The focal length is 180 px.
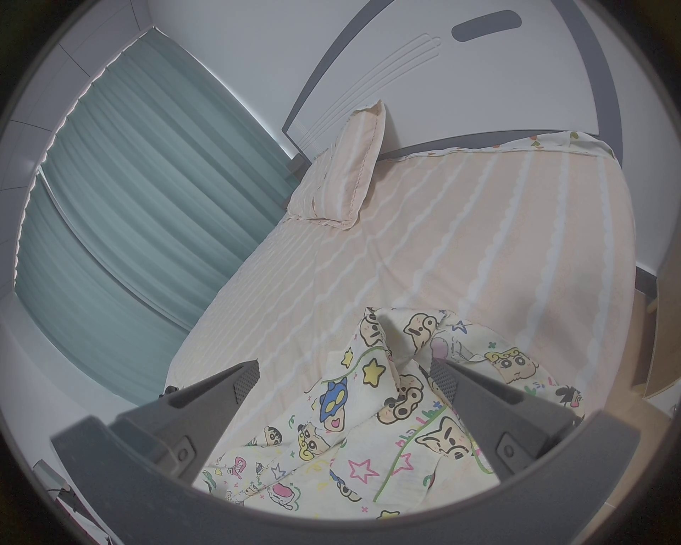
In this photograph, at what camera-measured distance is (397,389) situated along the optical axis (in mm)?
124

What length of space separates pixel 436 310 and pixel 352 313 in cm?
13.4

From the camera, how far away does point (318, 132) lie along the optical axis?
2.666 ft

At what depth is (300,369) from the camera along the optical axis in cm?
28.1

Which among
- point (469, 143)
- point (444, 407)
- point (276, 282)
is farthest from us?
point (276, 282)

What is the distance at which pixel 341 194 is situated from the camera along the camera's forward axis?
508 millimetres

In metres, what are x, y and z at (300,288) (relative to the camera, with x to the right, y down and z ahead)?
(-0.096, 0.040, 0.444)

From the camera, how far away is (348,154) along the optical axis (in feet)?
1.657

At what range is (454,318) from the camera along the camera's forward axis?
7.38 inches

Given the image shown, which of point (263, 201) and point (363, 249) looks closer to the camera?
point (363, 249)

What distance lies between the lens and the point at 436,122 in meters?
0.381

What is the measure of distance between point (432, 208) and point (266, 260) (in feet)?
2.361

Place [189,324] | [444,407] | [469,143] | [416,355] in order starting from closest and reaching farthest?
[444,407]
[416,355]
[469,143]
[189,324]

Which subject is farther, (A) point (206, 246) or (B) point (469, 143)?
(A) point (206, 246)

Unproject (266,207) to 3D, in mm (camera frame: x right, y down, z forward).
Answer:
(-630, -566, 1469)

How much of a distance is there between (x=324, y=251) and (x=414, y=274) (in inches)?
10.80

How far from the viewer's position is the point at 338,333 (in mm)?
282

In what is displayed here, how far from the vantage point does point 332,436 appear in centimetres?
13.7

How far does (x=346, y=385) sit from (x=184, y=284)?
5.656 feet

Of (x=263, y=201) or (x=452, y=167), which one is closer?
(x=452, y=167)

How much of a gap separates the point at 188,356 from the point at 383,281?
3.853 feet

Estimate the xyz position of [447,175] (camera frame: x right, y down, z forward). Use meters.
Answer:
(0.248, -0.223, 0.356)

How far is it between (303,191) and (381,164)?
0.383m
